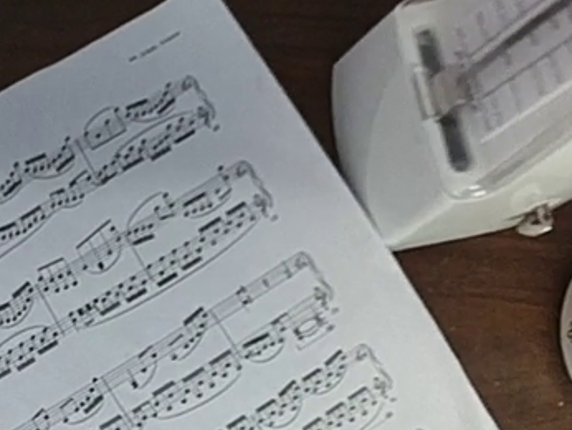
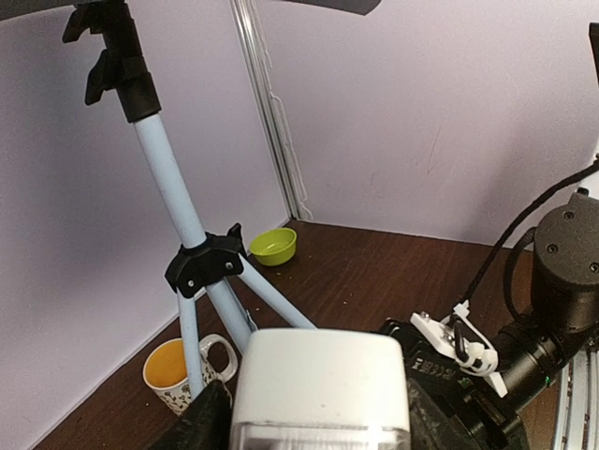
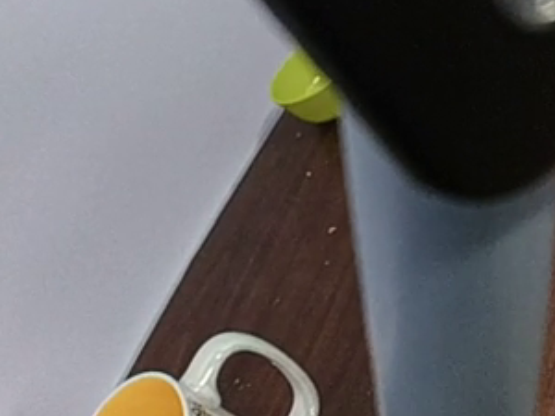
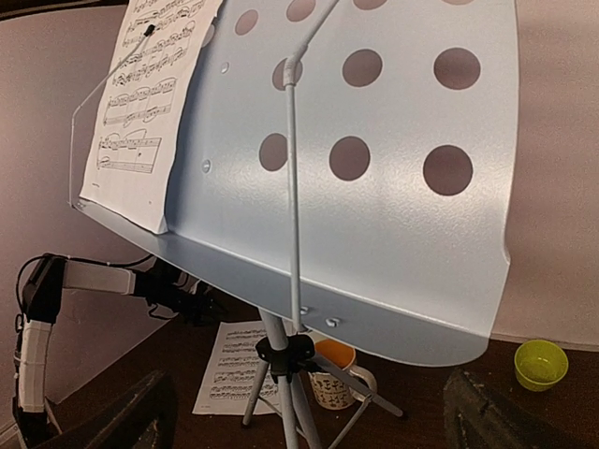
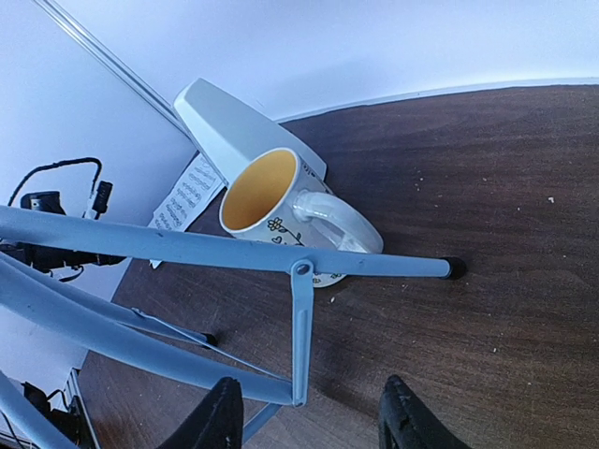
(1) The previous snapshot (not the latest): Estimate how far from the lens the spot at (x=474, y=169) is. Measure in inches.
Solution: 4.1 inches
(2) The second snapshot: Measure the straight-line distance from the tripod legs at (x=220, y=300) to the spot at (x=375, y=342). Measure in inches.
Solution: 7.8 inches
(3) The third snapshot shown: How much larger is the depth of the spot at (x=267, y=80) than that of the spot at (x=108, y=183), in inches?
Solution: 4.8 inches
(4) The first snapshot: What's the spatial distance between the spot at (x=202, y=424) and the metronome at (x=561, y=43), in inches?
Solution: 7.4 inches
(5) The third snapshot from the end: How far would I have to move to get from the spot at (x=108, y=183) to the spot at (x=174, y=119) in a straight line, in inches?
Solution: 3.9 inches
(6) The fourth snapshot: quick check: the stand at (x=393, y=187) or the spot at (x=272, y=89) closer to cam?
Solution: the stand at (x=393, y=187)
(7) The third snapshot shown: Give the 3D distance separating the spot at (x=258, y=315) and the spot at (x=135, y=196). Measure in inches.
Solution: 7.3 inches
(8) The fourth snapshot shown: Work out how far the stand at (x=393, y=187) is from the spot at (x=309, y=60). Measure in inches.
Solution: 3.1 inches
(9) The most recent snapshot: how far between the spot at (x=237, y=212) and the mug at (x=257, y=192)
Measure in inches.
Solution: 1.2 inches
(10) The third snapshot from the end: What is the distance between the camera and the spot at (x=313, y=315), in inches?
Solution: 17.1 inches
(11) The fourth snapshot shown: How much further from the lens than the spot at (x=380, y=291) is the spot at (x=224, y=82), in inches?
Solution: 2.2 inches
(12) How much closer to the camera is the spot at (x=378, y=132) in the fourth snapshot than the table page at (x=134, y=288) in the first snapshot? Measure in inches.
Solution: 3.7 inches
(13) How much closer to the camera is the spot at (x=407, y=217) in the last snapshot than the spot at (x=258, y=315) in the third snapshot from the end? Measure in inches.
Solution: 6.8 inches
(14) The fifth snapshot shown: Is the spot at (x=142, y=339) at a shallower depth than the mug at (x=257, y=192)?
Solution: yep
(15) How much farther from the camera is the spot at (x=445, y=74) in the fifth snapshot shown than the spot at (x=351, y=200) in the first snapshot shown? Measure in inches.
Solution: 4.7 inches
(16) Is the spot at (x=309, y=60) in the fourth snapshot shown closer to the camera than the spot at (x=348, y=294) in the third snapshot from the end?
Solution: yep
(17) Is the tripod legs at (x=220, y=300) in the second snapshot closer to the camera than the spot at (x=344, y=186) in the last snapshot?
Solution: yep
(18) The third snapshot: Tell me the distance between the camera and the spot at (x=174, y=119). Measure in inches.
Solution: 24.1 inches
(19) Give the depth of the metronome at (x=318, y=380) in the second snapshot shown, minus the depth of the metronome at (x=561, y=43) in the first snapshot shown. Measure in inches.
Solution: -3.0 inches
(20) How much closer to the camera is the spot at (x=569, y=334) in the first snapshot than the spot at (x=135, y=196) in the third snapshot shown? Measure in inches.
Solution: 13.8 inches
